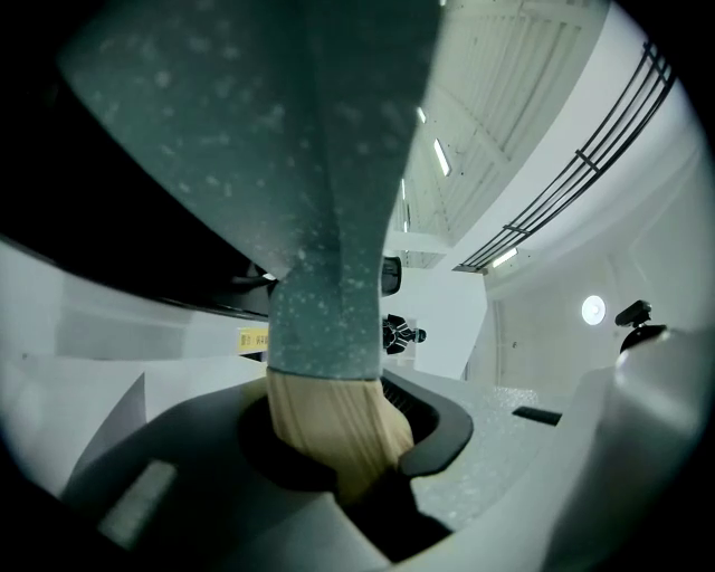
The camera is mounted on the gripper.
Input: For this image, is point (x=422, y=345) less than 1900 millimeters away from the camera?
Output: nope
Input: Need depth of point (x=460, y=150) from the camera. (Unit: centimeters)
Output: 232.5
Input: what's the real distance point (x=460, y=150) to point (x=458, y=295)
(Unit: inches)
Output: 113.4
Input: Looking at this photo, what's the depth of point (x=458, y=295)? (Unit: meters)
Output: 3.298
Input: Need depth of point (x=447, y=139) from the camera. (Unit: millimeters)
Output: 2689
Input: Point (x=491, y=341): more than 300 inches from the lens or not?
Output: nope
